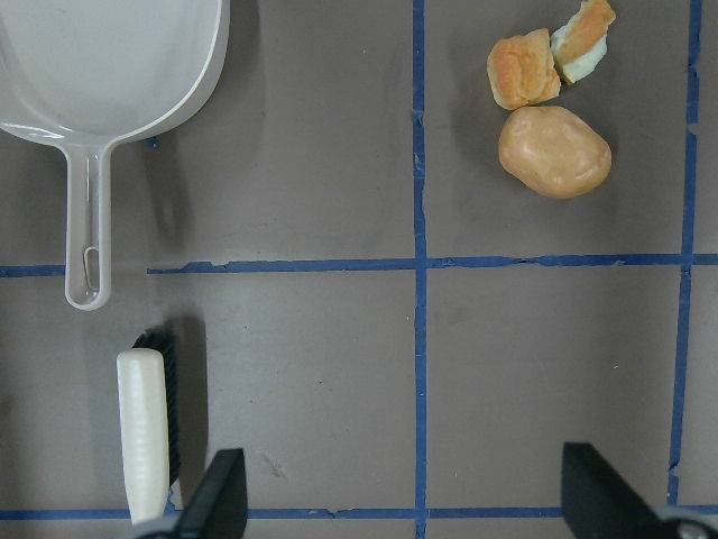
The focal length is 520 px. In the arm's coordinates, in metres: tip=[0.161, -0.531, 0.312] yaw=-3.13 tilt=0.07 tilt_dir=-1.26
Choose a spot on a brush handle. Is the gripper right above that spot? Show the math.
Brush handle: pixel (140, 365)
Going straight down, the gripper lands at: (383, 317)
Gap right in the image ≈ -0.201 m
Gap up in the image ≈ -0.029 m
Image right, in the arm's axes = (cos(yaw), sin(yaw)) = (cos(-3.13), sin(-3.13)) = (-1.000, -0.012)
Image up, in the arm's axes = (-sin(yaw), cos(yaw)) = (0.012, -1.000)
Move = gap right * image right + gap up * image up = -0.201 * (-1.000, -0.012) + (-0.029) * (0.012, -1.000) = (0.201, 0.031) m
Target = tip + move = (0.161, -0.531) + (0.201, 0.031) = (0.362, -0.500) m
Distance to move = sqrt(0.201^2 + 0.031^2) = 0.203 m
Lined up (within 0.02 m)? 0.203 >= 0.02, so no
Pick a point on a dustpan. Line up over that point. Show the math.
Dustpan: pixel (101, 75)
Going straight down, the gripper lands at: (383, 317)
Gap right in the image ≈ -0.243 m
Gap up in the image ≈ 0.221 m
Image right, in the arm's axes = (cos(yaw), sin(yaw)) = (cos(-3.13), sin(-3.13)) = (-1.000, -0.012)
Image up, in the arm's axes = (-sin(yaw), cos(yaw)) = (0.012, -1.000)
Move = gap right * image right + gap up * image up = -0.243 * (-1.000, -0.012) + 0.221 * (0.012, -1.000) = (0.246, -0.218) m
Target = tip + move = (0.161, -0.531) + (0.246, -0.218) = (0.407, -0.749) m
Distance to move = sqrt(0.246^2 + (-0.218)^2) = 0.329 m
Lined up to begin with (within 0.02 m)? 0.329 >= 0.02, so no
